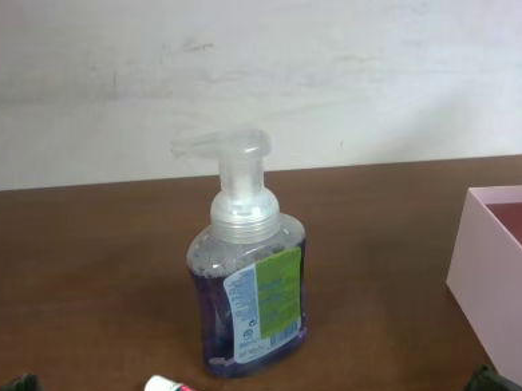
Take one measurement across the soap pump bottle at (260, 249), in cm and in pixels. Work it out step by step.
Physical size ≈ 7.2 cm
Endpoints: (187, 260), (304, 243)
Size in pixels = √((304 - 187)² + (260 - 243)²) = 118 px
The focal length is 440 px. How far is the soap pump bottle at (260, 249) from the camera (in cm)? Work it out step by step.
Depth = focal length × physical size / size in pixels = 440 × 7.2 / 118 = 26.8 cm
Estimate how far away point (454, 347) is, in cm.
32.1
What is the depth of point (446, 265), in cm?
40.7
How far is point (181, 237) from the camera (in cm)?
47.5
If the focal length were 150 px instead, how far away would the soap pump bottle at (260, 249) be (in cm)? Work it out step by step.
Depth = focal length × physical size / size in pixels = 150 × 7.2 / 118 = 9.2 cm
